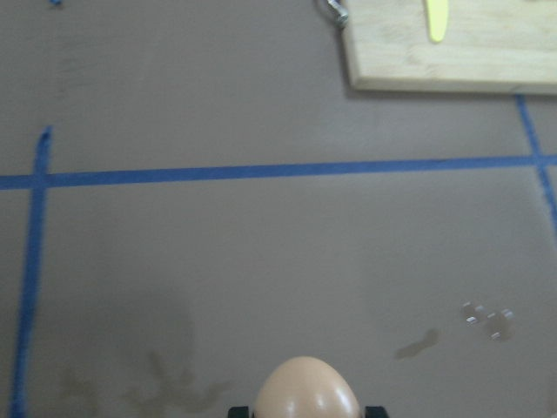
From where this photo was taken, how far away is the spot at pixel (526, 399)? In inches, please. No need to be exact. Just the number.
11
Tell which is farther away: the spot at pixel (12, 146) or the spot at pixel (430, 203).
spot at pixel (430, 203)
Of the spot at pixel (274, 120) and the spot at pixel (86, 387), which lies nearer to the camera?
spot at pixel (86, 387)
Along the viewing direction, how far away is the spot at pixel (36, 246)? In inches, please. No need to be exact. Just the number.
10
Now find how far the spot at pixel (36, 246) is from the spot at pixel (430, 203). In inches, please. No need to be exact. Just the number.
11
So is the spot at pixel (314, 260) further from the camera than 7.3 inches, would you say?
yep
